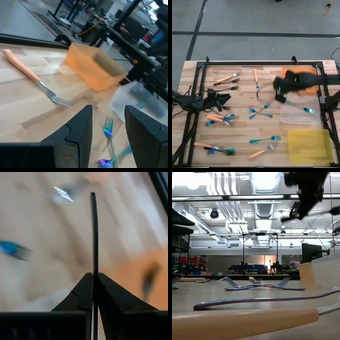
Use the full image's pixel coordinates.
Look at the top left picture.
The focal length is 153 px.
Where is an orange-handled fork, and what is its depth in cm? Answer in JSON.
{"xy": [33, 79], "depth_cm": 34.5}
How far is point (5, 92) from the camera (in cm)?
27.1
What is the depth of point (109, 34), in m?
1.178
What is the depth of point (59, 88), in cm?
39.0
